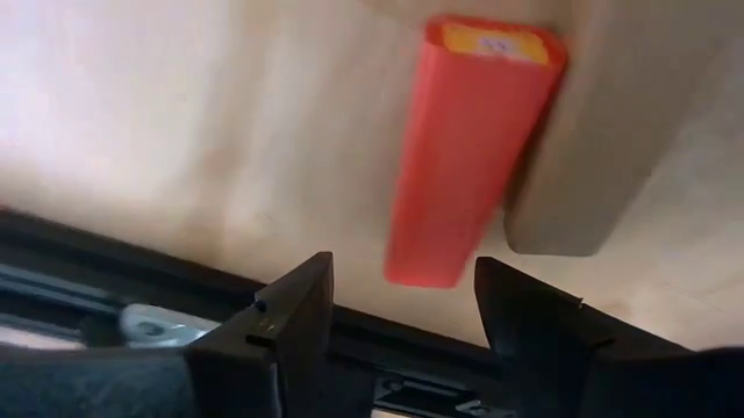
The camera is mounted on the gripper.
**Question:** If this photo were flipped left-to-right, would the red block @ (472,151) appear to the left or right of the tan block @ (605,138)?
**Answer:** right

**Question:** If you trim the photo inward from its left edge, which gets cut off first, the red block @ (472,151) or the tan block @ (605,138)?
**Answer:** the red block

